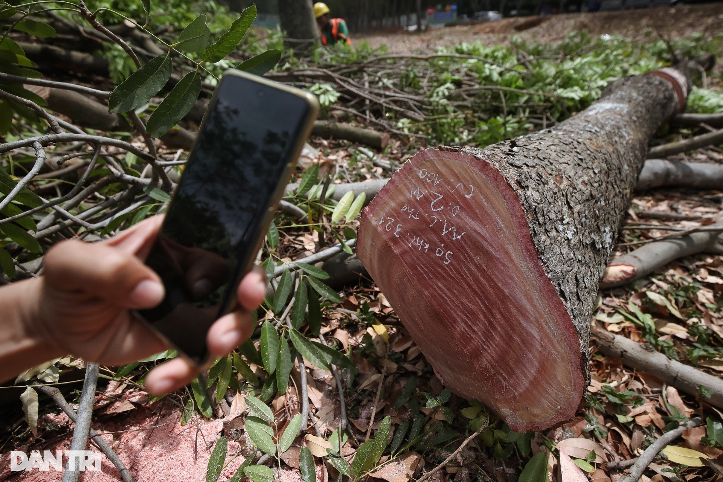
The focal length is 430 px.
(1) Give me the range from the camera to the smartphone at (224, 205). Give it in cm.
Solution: 22.7 cm
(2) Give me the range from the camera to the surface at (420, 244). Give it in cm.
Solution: 34.0 cm
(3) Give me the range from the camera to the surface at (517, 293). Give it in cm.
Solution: 29.3 cm
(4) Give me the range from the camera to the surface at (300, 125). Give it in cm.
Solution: 21.7 cm
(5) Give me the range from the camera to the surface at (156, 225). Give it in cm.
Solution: 23.2 cm
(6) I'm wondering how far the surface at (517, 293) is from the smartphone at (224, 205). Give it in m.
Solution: 0.197 m
